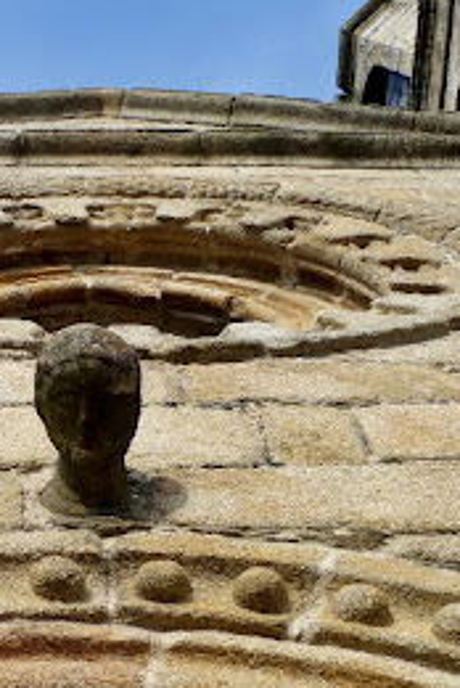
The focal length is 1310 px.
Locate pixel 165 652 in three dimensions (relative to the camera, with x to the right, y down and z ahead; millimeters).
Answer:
(-113, 541, 2273)

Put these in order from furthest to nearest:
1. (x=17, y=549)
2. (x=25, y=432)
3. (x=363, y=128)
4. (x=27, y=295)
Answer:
(x=363, y=128) > (x=27, y=295) > (x=25, y=432) > (x=17, y=549)

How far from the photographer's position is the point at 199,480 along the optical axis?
9.46 feet

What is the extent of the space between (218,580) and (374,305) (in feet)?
6.94

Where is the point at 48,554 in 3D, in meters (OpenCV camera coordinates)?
(-0.34, 0.40, 2.46)

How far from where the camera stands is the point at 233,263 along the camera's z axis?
5.61 m

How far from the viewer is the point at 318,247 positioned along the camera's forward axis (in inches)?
213

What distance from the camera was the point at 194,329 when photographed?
17.5 feet

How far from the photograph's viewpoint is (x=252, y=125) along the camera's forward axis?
846cm

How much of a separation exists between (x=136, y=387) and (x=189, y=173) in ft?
13.2

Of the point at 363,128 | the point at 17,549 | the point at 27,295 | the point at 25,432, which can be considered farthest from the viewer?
the point at 363,128

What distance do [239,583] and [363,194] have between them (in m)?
3.89

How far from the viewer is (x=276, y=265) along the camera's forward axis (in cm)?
555

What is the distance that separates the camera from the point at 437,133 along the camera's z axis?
24.2 ft

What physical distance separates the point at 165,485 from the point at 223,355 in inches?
39.6

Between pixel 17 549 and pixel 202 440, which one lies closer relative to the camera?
pixel 17 549

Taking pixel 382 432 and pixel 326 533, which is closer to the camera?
pixel 326 533

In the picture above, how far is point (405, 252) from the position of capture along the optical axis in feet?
17.0

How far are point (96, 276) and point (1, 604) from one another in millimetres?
3223

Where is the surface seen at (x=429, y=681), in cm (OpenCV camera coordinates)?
(33, 57, 221)

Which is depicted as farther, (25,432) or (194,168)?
(194,168)

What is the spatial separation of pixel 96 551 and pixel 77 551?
0.12 feet

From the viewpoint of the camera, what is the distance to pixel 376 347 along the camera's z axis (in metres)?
3.91
